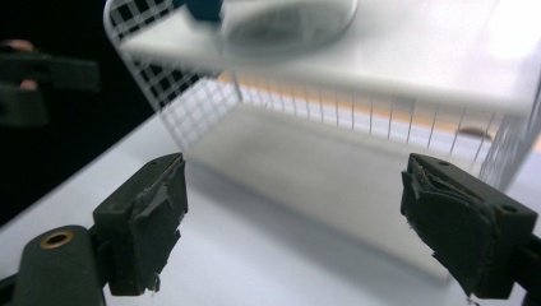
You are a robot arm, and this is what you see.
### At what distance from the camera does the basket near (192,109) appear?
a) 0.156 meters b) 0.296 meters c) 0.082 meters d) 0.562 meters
d)

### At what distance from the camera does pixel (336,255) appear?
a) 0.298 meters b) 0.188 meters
a)

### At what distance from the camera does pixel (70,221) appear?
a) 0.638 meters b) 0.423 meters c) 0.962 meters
b)

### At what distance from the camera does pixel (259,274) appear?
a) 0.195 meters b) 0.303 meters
b)

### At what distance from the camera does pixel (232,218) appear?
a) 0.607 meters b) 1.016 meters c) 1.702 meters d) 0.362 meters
d)

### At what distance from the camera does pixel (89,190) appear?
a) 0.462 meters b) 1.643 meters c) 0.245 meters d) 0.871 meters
a)

